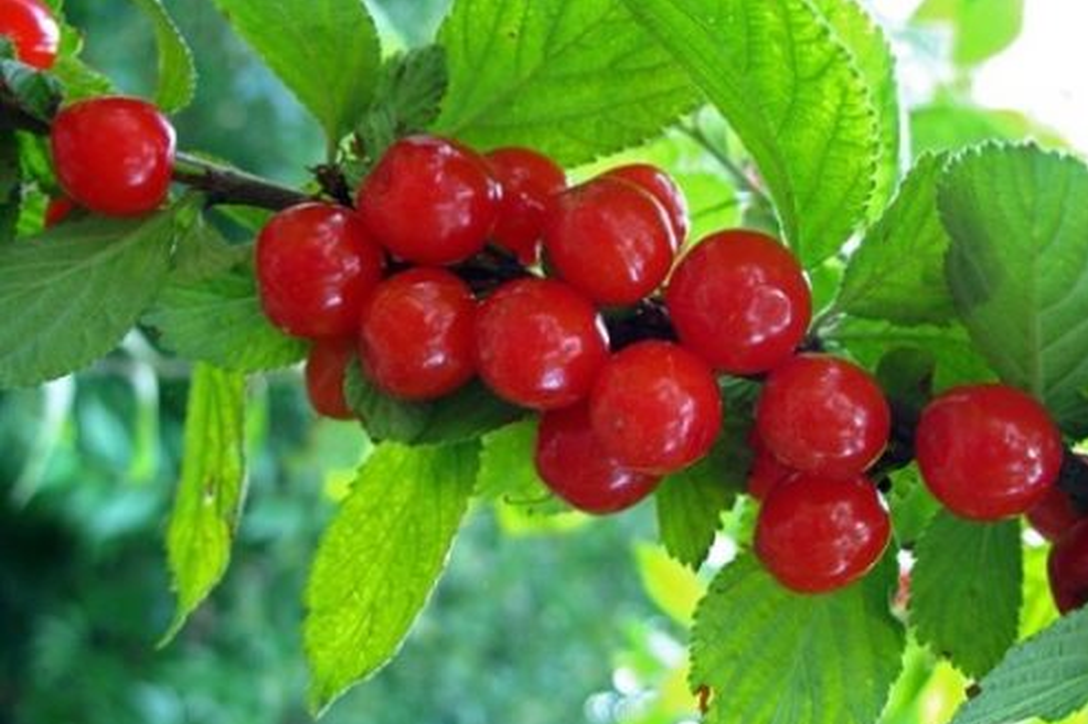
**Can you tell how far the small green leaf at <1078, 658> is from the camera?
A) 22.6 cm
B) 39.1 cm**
A)

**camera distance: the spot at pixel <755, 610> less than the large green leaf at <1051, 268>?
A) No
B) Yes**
A)

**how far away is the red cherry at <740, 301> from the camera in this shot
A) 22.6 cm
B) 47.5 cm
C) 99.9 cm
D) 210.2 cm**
A)

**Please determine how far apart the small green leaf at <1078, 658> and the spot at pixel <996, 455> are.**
2.0 cm

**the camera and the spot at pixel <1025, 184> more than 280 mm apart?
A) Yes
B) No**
B)

